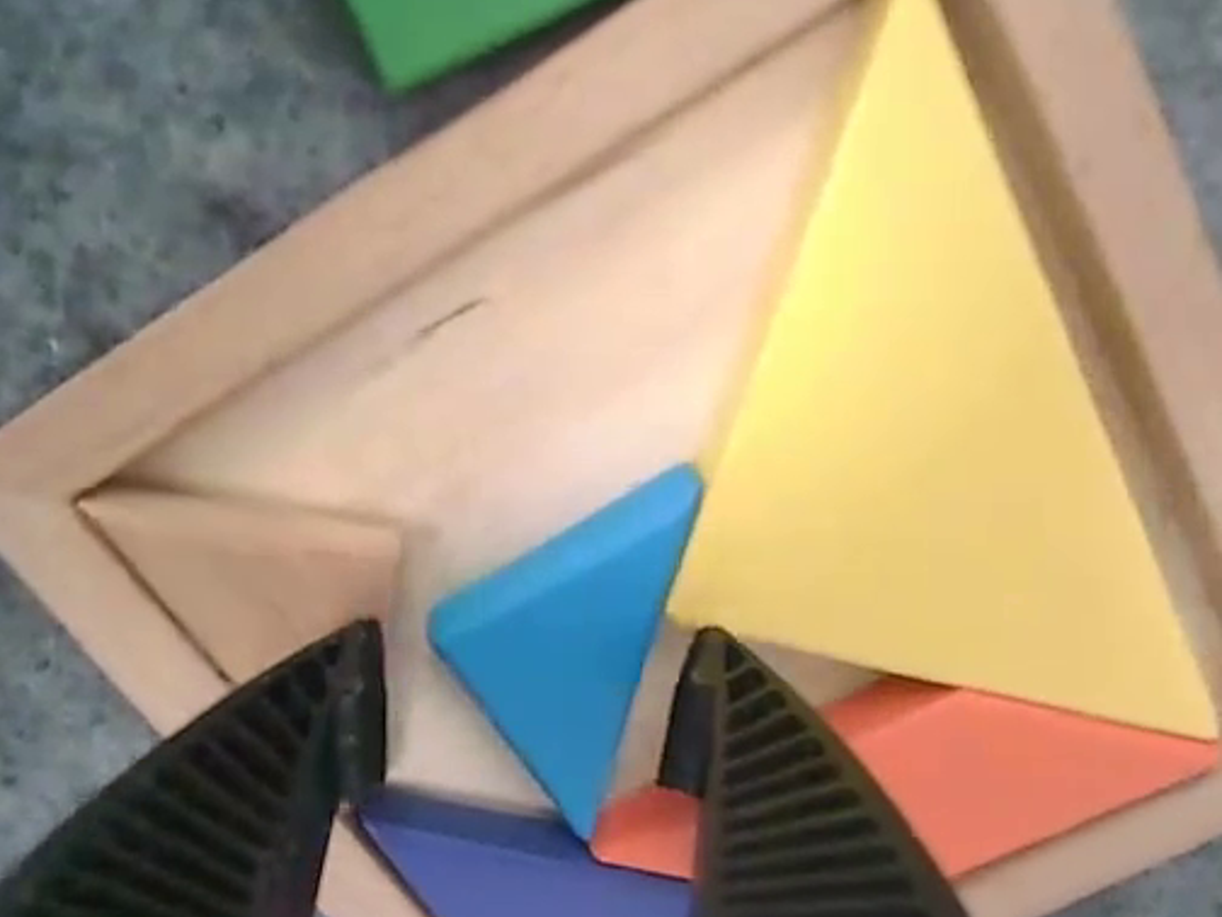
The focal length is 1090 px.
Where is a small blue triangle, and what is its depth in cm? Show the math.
Position in the image: (568, 634)
Opposite edges: (454, 594), (647, 656)
Apparent size = √((647 − 454)² + (656 − 594)²) = 203 px
True size ≈ 2.4 cm
Distance from the camera = focal length × true size / apparent size = 1090 × 2.4 / 203 = 12.9 cm
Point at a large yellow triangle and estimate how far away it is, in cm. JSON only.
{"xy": [908, 442], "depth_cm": 11.8}
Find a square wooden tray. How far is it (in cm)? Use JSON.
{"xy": [156, 406], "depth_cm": 11.5}
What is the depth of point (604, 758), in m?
0.13
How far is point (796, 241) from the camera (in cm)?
11.3
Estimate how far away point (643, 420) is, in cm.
12.1
